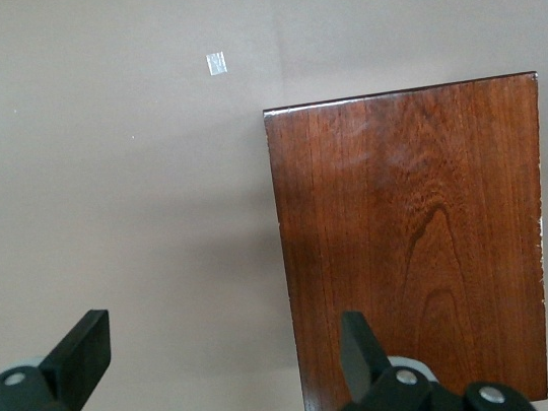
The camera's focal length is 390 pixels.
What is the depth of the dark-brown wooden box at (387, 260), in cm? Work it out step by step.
Real size ≈ 25.3 cm
Edges: (286, 275), (542, 239)
Apparent size = sqrt((542 - 286)^2 + (275 - 239)^2) = 259 px
Distance = focal length * real size / apparent size = 390 * 25.3 / 259 = 38.1 cm
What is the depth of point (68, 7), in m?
0.565
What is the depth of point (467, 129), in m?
0.368
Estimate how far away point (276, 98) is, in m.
0.575
